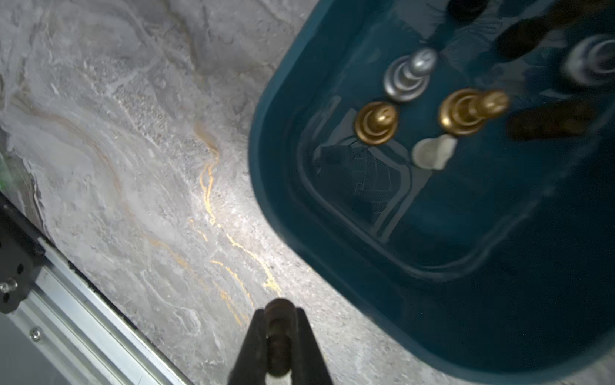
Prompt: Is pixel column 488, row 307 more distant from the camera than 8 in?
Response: no

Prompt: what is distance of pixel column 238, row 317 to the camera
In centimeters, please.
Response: 19.4

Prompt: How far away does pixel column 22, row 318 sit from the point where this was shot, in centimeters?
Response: 21.1

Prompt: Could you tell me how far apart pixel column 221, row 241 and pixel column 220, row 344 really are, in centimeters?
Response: 7.9

